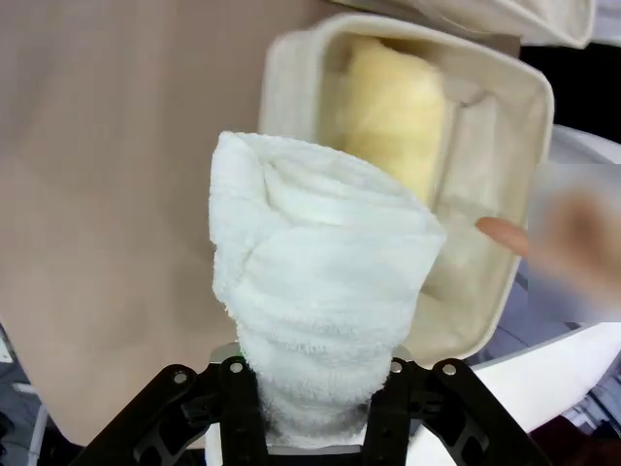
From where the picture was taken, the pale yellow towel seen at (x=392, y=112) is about 23.1cm away.
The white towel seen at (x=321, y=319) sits 10.2cm from the camera.
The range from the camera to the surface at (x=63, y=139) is 24.4cm.
